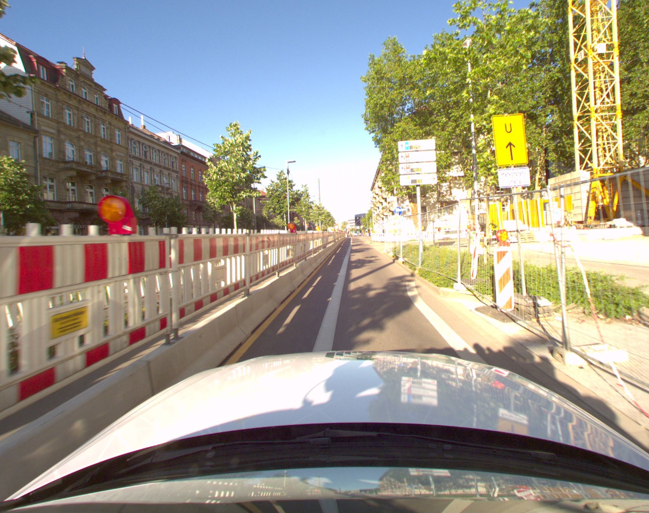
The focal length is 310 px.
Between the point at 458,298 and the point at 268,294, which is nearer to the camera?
the point at 268,294

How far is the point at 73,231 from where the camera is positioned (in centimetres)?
4075

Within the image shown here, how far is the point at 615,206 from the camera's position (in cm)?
2113

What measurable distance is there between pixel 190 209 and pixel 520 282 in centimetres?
5933

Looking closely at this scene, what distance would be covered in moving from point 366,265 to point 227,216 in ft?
178

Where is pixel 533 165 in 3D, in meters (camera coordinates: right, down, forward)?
(27.01, -11.49, 37.75)

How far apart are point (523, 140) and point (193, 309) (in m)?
6.12

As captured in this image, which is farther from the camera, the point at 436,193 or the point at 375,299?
the point at 436,193

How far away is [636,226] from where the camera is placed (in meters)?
18.3

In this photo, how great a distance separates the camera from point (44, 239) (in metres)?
31.7

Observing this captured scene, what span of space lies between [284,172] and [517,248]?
1595 centimetres

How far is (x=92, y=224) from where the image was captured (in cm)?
3762

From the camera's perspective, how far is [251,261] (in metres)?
5.74

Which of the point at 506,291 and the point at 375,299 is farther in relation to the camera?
the point at 375,299

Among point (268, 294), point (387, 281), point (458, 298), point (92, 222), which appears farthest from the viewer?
point (92, 222)

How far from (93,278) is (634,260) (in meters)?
15.0

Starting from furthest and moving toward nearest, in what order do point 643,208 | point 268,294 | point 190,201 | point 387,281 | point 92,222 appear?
point 190,201
point 92,222
point 643,208
point 387,281
point 268,294

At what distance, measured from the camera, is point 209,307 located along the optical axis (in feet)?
13.2

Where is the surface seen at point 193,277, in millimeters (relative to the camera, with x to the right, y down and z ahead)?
(-1450, 227, 3659)

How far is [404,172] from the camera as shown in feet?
49.4

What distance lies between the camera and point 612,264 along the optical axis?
30.7 ft

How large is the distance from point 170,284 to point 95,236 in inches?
1675

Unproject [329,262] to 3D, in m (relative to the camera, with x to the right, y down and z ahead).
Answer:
(0.31, 0.30, 15.94)
